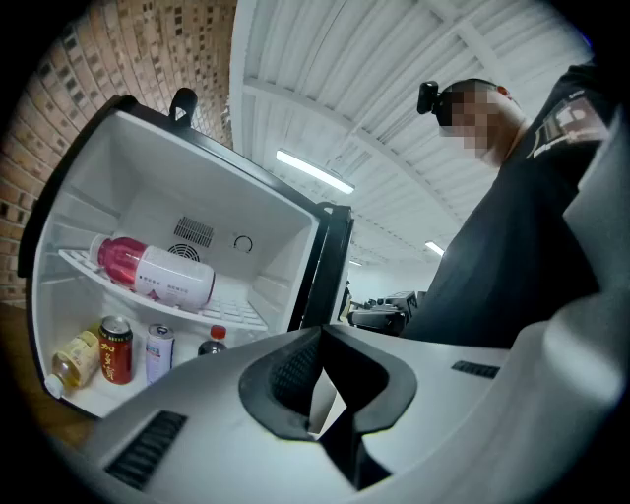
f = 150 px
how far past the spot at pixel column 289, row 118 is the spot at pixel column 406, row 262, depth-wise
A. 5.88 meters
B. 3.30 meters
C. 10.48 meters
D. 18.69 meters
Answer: B. 3.30 meters
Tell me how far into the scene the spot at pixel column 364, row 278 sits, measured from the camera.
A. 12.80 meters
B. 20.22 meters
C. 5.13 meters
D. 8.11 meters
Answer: C. 5.13 meters
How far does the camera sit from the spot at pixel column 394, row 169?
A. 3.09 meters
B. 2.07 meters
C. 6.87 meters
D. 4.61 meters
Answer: B. 2.07 meters
